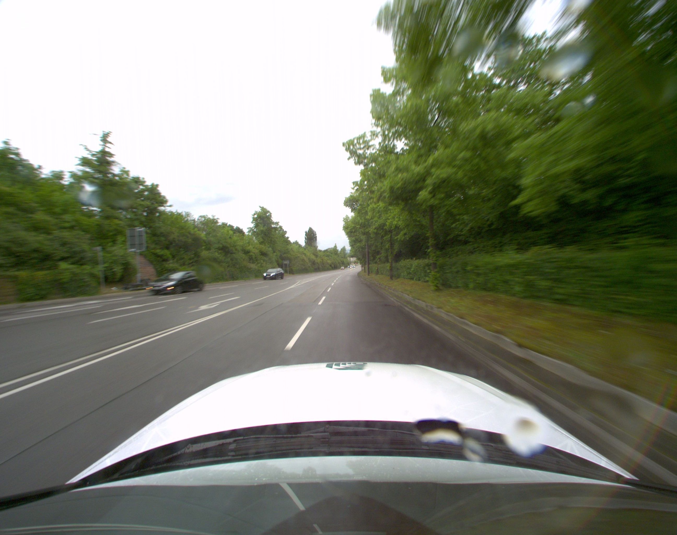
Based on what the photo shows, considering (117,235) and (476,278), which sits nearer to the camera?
(476,278)

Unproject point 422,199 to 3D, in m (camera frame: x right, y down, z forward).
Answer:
(2.30, -1.90, 7.31)

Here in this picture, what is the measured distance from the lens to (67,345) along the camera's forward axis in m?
5.48

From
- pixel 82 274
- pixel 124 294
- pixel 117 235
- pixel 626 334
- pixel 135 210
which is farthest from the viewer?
pixel 135 210

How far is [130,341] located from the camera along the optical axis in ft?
18.9

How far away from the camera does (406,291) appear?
11938 mm

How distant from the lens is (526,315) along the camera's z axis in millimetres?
5172

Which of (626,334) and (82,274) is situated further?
(82,274)

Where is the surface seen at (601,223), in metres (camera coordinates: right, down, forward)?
(8.07, -1.30, 7.90)

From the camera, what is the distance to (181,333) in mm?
6313

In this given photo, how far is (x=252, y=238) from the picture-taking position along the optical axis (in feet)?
144

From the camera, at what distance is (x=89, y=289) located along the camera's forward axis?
47.2 feet

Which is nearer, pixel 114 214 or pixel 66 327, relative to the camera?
pixel 66 327

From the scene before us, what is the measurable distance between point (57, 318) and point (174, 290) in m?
7.49

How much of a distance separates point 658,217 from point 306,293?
47.2ft

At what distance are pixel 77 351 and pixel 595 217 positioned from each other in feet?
48.1

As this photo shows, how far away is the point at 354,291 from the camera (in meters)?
16.3

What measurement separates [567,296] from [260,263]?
128ft

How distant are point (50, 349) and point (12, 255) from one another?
39.9ft

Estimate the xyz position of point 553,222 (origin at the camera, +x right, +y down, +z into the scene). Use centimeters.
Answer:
(886, -179, 1070)

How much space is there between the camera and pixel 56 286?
13.0m

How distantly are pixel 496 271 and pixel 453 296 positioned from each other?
5.90 ft

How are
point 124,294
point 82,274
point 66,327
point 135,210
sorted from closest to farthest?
point 66,327
point 82,274
point 124,294
point 135,210
